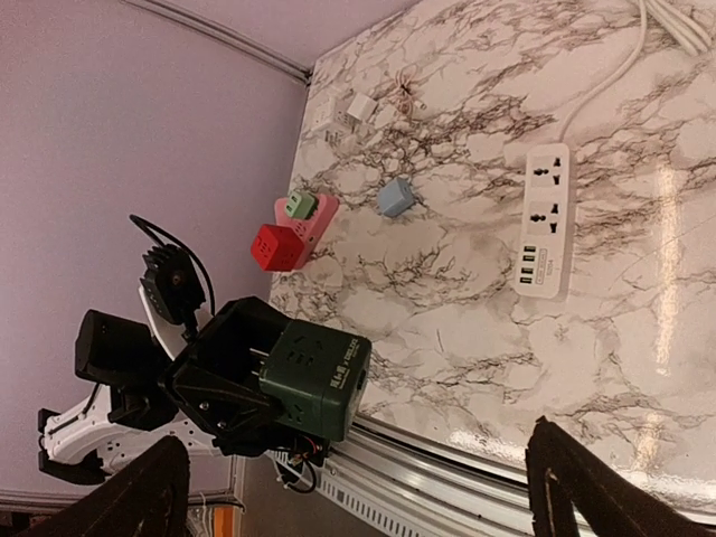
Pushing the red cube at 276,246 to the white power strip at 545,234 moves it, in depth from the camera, closer
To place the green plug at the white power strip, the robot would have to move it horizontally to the right in the image.
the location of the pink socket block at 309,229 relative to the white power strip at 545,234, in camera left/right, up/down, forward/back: 10 inches left, 1 inch up and 12 inches forward
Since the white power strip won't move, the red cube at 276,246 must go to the right in the image to meet it.
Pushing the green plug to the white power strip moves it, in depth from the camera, closer
